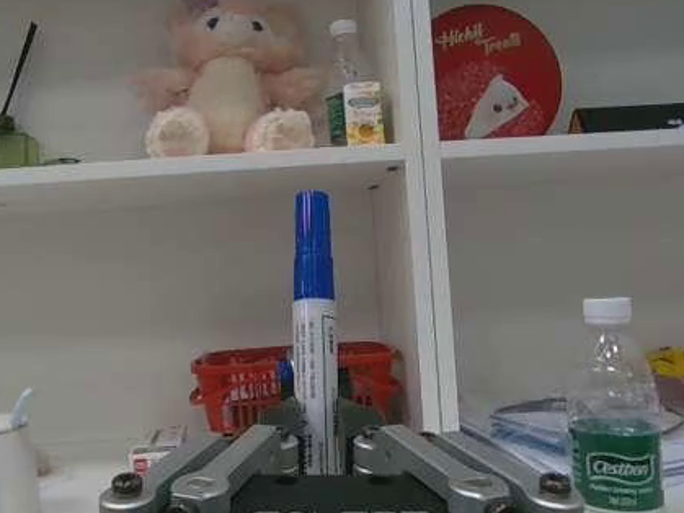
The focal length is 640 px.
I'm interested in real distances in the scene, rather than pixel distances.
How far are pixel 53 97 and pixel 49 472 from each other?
1.640 feet

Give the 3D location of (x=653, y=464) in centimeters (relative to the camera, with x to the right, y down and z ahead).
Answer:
(19.3, 13.0, 41.0)

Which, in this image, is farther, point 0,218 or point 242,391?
point 0,218

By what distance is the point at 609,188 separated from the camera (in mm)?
943

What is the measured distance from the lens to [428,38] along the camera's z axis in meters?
0.683

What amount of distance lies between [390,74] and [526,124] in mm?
233

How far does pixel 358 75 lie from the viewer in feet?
2.495

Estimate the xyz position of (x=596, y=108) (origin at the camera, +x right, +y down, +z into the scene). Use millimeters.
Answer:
(324, -189, 854)

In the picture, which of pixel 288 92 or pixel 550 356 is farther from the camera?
pixel 550 356

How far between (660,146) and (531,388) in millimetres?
377

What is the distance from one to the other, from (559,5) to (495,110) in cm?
22.1

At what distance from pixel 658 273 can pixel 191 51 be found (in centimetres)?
71.1

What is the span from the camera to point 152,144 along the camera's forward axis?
66.7 cm

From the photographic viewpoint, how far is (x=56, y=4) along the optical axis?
86.2 centimetres

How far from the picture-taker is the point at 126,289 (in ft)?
2.816

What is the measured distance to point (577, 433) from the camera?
0.453 m

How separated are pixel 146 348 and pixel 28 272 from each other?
193 millimetres

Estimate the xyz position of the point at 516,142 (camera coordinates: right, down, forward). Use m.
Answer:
(0.181, -0.118, 0.690)

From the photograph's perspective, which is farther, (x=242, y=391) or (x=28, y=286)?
(x=28, y=286)

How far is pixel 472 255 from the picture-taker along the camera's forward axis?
917 mm

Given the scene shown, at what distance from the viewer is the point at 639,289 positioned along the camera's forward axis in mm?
927
